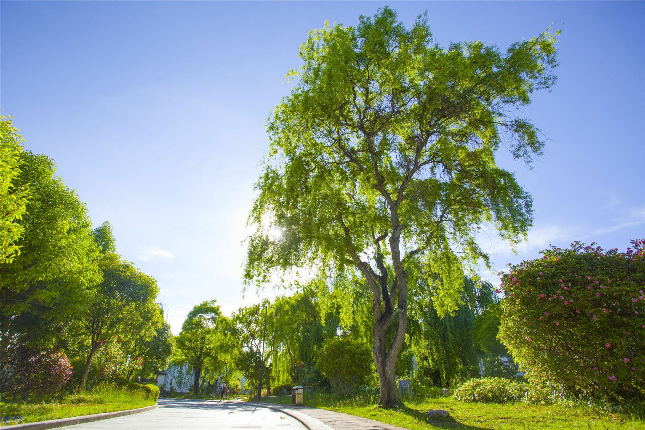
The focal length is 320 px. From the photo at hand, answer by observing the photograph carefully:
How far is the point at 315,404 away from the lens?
16188 mm

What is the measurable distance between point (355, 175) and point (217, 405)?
1764cm

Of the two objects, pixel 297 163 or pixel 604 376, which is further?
pixel 297 163

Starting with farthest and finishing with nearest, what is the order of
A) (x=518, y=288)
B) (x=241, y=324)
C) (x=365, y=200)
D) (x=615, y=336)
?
(x=241, y=324), (x=365, y=200), (x=518, y=288), (x=615, y=336)

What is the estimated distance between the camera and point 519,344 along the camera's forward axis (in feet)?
30.2

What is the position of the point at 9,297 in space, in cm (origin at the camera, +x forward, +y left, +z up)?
(1110, 1100, -291)

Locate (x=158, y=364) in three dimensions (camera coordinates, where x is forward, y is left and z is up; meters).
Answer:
(34.94, 18.09, -16.54)

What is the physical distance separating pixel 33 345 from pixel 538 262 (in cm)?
2019

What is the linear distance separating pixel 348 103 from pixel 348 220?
5060 mm

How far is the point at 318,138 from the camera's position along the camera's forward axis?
1470 centimetres

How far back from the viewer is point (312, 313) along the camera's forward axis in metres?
29.0

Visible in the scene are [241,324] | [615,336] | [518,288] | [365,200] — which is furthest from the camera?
[241,324]

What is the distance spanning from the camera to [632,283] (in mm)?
7387

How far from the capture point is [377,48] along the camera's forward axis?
1291 cm

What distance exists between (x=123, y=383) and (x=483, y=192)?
890 inches

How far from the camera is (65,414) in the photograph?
8.05 meters

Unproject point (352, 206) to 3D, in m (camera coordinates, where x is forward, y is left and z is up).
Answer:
(14.10, -1.32, 0.36)

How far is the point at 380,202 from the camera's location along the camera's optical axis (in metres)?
15.7

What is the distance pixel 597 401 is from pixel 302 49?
52.5ft

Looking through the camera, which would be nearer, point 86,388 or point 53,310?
point 53,310

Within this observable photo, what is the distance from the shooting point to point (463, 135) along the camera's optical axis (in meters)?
13.1

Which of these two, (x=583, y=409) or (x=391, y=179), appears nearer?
(x=583, y=409)

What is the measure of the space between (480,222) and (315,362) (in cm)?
1832
